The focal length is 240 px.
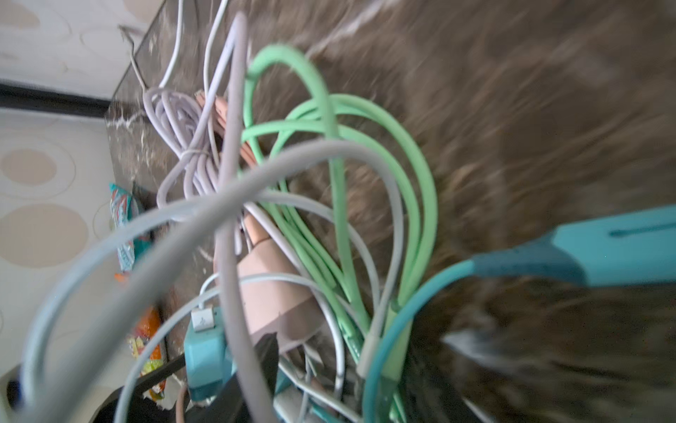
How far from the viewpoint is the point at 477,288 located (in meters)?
0.08

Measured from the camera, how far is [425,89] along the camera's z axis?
78mm

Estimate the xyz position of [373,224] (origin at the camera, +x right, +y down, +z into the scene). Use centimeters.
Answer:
(1.5, 0.6, 9.8)

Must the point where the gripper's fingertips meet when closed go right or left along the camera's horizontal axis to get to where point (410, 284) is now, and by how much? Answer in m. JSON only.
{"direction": "right", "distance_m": 0.027}

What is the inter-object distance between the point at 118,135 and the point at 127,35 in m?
0.15

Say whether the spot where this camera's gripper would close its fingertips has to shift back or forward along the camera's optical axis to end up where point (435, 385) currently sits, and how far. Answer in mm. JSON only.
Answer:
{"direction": "back", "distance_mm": 30}

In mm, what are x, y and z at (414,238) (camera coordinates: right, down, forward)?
(27, 10, 85)

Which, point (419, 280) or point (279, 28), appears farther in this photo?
point (279, 28)

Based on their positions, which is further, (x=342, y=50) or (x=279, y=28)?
(x=279, y=28)

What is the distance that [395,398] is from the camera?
3.60 inches

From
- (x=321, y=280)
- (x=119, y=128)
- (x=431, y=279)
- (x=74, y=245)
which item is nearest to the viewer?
(x=431, y=279)

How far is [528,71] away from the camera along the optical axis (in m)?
0.06

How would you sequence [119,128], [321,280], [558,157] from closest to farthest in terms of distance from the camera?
[558,157], [321,280], [119,128]

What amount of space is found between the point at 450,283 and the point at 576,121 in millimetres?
54

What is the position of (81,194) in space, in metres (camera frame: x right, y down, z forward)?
(-0.491, -0.026, 0.451)

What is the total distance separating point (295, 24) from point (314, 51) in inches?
0.73

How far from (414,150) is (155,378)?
286 mm

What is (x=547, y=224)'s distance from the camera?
64mm

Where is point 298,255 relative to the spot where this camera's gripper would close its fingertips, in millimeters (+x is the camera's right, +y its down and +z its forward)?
(-18, -30, 19)

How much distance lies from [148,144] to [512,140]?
35.6 centimetres

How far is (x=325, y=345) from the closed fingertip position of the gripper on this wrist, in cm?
3.3

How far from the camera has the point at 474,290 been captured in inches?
3.04

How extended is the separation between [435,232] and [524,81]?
46 millimetres

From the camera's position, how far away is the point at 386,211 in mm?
94

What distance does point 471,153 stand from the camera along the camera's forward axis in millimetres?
73

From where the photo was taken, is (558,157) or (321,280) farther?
(321,280)

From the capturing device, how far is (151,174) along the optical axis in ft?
0.96
